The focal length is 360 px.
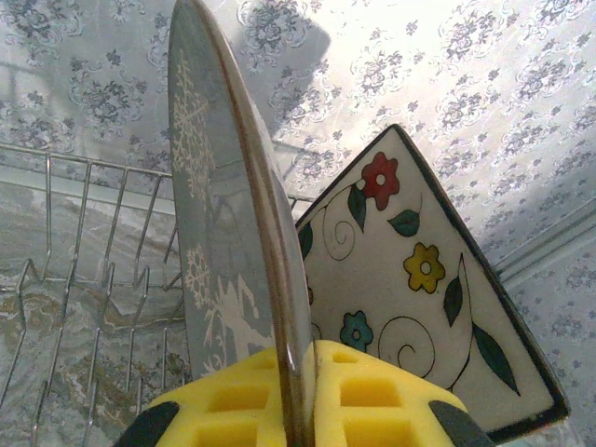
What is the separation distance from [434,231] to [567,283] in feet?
1.801

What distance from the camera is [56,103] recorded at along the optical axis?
33.7cm

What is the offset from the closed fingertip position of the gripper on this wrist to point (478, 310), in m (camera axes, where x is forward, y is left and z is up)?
(0.116, -0.103, -0.015)

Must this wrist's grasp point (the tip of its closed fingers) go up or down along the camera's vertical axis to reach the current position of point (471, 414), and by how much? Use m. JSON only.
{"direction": "down", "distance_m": 0.070}

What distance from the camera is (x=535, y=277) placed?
678mm

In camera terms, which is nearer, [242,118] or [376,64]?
[242,118]

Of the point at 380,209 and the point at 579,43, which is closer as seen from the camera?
the point at 380,209

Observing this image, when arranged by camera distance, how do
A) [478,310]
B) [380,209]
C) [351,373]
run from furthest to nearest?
[380,209] → [478,310] → [351,373]

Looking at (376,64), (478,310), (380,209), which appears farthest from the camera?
(376,64)

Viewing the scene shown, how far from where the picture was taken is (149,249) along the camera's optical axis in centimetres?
38.0

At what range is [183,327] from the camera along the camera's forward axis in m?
0.345

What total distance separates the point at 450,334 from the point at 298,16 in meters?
0.277

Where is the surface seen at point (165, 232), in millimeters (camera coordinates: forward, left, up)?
(401, 148, -9)

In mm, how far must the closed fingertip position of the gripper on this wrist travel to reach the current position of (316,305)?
250

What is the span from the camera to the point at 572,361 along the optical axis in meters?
0.600

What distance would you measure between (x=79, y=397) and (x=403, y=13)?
41.4cm

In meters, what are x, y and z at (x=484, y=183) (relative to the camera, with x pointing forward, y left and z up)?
(0.519, -0.266, 0.058)

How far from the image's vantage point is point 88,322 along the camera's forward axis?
1.018 feet

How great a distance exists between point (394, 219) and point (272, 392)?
22.5 cm

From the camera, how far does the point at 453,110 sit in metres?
0.410

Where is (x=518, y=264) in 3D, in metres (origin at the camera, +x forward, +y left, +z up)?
(0.690, -0.418, -0.078)

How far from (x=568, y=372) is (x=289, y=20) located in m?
0.687

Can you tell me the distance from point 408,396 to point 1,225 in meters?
0.390

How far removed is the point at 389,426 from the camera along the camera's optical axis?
5.9cm

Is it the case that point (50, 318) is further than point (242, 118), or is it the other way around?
point (50, 318)

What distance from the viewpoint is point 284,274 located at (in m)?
0.067

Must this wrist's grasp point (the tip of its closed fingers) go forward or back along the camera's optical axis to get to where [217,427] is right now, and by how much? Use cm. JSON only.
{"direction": "back", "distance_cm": 3.5}
